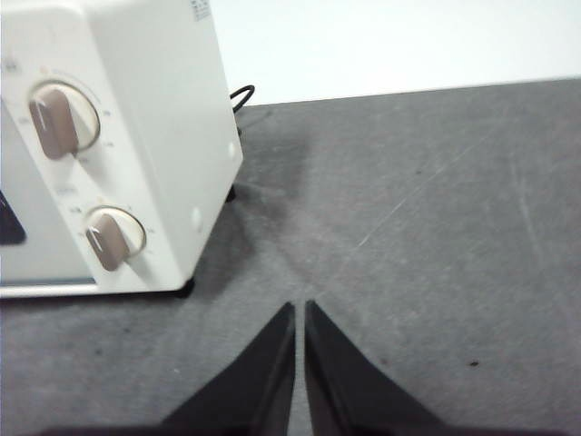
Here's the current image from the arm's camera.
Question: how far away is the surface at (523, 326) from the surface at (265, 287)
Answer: They're about 17.5 cm apart.

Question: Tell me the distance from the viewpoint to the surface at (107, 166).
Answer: I'd say 23.3 cm.

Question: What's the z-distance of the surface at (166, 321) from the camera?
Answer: I'd estimate 29.6 cm.

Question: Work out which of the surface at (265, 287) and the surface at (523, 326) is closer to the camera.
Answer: The surface at (523, 326) is the nearer one.

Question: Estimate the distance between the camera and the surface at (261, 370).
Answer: Estimated at 8.2 cm.

